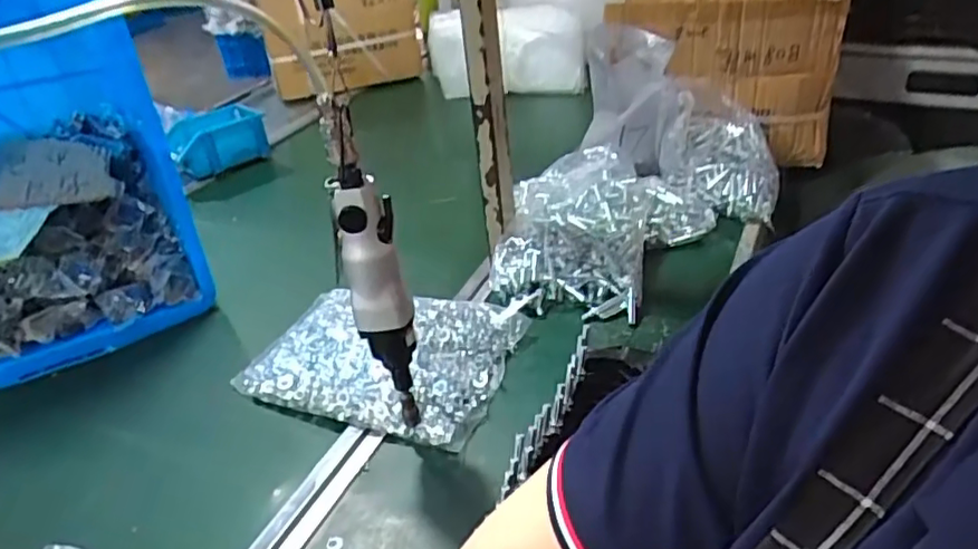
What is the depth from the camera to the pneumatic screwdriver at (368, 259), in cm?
57.8
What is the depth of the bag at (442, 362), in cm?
74.5
